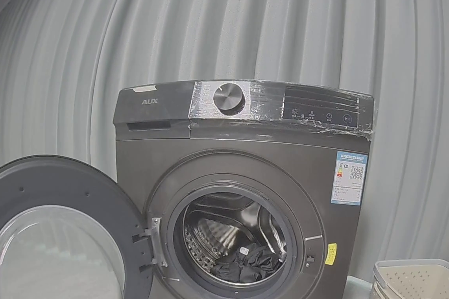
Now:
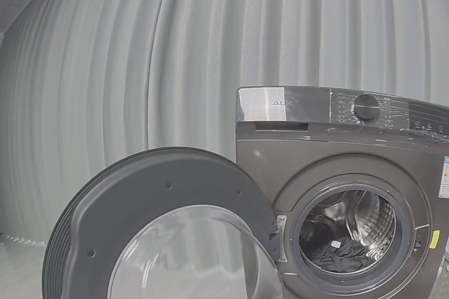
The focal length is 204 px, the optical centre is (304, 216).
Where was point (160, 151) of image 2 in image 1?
[25, 159]
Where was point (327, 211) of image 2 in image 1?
[243, 215]
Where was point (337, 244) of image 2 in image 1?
[245, 251]
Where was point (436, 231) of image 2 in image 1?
[333, 245]
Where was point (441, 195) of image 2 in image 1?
[335, 200]
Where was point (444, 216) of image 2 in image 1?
[341, 226]
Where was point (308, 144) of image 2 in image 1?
[172, 143]
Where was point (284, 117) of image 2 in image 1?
[150, 115]
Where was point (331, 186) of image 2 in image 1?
[199, 187]
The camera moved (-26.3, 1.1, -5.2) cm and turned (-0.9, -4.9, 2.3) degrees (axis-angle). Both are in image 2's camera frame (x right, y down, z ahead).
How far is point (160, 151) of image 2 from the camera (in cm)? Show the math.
Same point in image 1: (25, 159)
Lens distortion: too large to triangulate
Depth by eye ≈ 23.4 cm
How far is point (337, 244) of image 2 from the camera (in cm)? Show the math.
Same point in image 1: (245, 251)
Lens distortion: small
Without the rotation = (245, 251) rotated by (0.9, 4.9, -2.3) degrees = (265, 249)
Shift in x = 265 − 337 = -72 px
Pixels from centre = 265 − 304 = -39 px
Depth = (focal length × move right − pixels from centre × move ahead) ÷ shift = (204 × (-26.3) − (-39) × (-5.2)) ÷ (-72) = (-5365.2 − 202.8) ÷ (-72) = -5568 ÷ (-72) = 77.3 cm
